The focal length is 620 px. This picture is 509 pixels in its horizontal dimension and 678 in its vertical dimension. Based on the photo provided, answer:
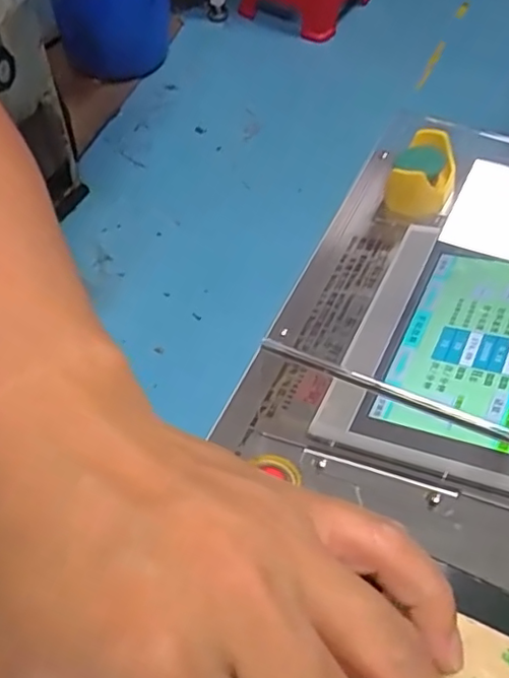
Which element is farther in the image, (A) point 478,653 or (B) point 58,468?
(A) point 478,653

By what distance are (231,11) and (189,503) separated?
2659 millimetres

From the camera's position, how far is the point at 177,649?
0.386 ft

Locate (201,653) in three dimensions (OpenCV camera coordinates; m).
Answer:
(-0.011, 0.063, 0.118)

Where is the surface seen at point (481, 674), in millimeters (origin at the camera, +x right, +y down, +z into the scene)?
(63, 94, 167)

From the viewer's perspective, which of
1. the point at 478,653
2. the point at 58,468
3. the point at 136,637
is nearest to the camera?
the point at 136,637

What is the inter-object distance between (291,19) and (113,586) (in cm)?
255.5

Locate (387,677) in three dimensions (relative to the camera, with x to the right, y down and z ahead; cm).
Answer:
(3.0, 7.6, 13.3)

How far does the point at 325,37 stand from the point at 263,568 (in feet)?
8.583

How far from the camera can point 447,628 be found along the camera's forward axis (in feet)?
0.513

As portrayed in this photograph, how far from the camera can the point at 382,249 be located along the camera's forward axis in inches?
19.89

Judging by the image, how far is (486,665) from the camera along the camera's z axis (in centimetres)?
16.9

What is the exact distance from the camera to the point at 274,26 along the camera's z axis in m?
2.461

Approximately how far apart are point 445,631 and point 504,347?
0.282 m

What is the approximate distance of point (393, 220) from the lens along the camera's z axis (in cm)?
51.4

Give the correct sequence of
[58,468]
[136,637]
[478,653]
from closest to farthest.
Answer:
[136,637] < [58,468] < [478,653]

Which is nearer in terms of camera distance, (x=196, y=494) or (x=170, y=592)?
(x=170, y=592)

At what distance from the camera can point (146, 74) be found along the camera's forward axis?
2189 mm

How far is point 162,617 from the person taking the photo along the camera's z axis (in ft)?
0.397

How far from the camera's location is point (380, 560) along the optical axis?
6.19 inches

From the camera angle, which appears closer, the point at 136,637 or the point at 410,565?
the point at 136,637

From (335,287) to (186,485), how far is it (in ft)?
1.164
